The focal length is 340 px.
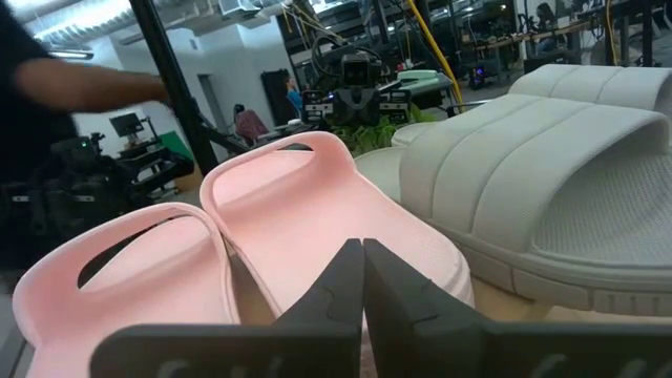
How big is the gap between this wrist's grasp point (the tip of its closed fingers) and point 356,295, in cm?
4.2

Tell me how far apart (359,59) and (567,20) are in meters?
4.023

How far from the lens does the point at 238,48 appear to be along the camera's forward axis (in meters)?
4.058

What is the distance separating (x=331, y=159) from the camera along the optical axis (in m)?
0.216

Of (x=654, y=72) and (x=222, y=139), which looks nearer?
(x=654, y=72)

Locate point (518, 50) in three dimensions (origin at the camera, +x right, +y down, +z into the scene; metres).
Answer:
(1.966, -1.474, 3.593)

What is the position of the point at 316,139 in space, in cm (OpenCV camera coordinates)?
(-1.2, -3.2, 21.7)

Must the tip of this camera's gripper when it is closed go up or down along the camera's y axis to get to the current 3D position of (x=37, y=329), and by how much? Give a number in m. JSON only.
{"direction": "down", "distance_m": 0.047}

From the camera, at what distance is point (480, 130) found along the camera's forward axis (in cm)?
15.9

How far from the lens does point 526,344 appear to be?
1.39 inches

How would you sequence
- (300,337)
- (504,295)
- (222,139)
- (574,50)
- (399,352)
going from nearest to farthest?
(300,337) < (399,352) < (504,295) < (222,139) < (574,50)

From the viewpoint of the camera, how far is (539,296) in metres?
0.124

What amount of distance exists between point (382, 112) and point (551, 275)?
48.2 cm

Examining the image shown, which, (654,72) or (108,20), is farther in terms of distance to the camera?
(108,20)

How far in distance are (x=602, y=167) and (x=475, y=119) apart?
59 millimetres

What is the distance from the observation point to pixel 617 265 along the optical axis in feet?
0.350

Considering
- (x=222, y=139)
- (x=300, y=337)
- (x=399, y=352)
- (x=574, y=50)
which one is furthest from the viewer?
(x=574, y=50)

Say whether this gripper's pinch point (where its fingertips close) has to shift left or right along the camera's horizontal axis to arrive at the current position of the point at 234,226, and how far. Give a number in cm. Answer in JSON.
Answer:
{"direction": "left", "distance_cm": 7.1}

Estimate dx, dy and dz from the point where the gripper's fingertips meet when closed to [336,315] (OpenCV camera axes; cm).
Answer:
(-1.0, 0.4, -5.0)

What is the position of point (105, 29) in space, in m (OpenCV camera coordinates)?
(-2.609, -1.808, 3.812)

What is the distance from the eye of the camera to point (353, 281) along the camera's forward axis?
7.4 cm

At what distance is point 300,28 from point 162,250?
431.4cm

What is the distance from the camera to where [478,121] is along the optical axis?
6.65 inches

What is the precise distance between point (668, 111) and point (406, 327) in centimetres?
22.9

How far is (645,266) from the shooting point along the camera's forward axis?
0.104 meters

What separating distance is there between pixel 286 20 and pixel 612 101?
435.9 centimetres

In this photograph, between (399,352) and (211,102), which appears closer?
(399,352)
